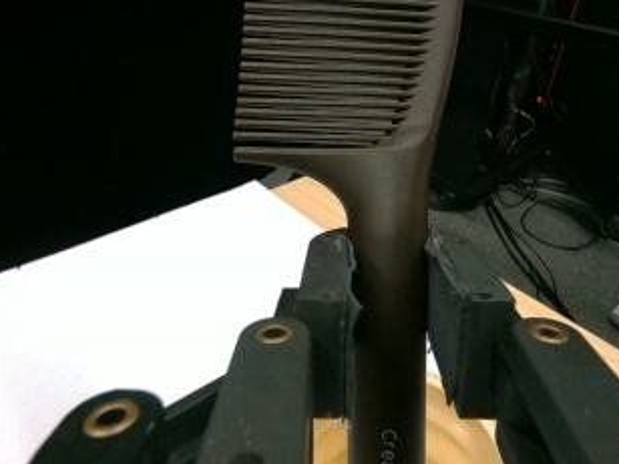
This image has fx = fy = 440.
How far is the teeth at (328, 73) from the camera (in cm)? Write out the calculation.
True size ≈ 3.8 cm
Opposite edges: (242, 73), (419, 73)
Size in pixels = 419 − 242 = 177 px
Depth = focal length × true size / size in pixels = 440 × 3.8 / 177 = 9.4 cm
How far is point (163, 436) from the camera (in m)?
0.061
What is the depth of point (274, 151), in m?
0.094
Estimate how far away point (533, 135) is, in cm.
180.9
